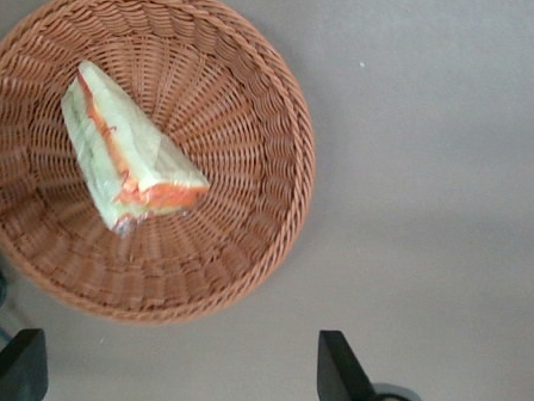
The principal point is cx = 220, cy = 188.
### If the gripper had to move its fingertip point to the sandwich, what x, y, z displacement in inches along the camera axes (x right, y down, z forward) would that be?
(-2.1, -3.1, 6.5)

